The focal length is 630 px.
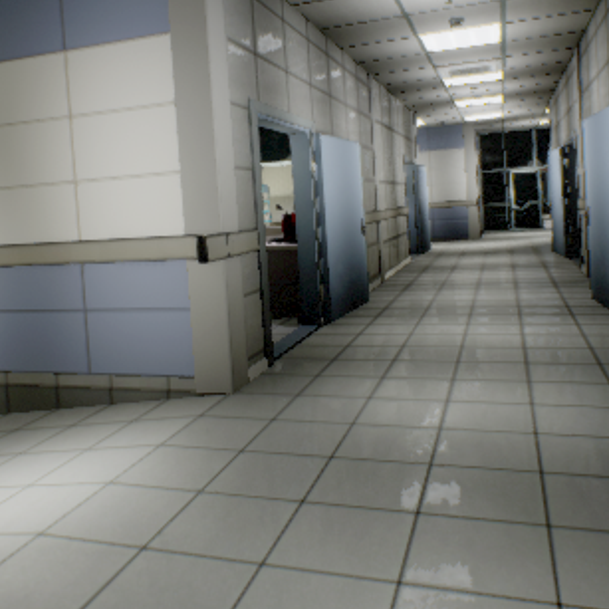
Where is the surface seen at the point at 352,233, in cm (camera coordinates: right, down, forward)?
(55, -89, 756)

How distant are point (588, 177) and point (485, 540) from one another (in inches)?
222

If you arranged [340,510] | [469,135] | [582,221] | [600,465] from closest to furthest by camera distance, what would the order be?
[340,510] < [600,465] < [582,221] < [469,135]

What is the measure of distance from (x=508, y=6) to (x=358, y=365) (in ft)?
14.3

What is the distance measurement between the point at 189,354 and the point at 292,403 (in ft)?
2.95

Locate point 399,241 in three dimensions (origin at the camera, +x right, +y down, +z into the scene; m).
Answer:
(1.79, -1.28, 12.17)

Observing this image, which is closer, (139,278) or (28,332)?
(139,278)

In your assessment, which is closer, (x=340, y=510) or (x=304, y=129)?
(x=340, y=510)

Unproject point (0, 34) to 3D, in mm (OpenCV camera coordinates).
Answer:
(-2422, -2154, 4722)

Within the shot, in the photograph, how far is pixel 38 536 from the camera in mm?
2734

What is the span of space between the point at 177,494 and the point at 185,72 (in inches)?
111

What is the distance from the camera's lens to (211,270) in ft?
14.7

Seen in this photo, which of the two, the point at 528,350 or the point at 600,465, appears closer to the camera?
the point at 600,465

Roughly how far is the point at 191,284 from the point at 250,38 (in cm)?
213

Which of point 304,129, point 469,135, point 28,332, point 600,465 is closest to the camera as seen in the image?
point 600,465

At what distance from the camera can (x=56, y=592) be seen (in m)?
2.34

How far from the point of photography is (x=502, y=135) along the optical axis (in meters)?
20.4

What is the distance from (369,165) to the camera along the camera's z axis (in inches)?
378

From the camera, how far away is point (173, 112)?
4404 mm

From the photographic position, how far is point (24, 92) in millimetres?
4743

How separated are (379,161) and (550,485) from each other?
8123mm

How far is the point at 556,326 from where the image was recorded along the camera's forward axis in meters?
6.20

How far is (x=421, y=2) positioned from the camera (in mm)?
6236
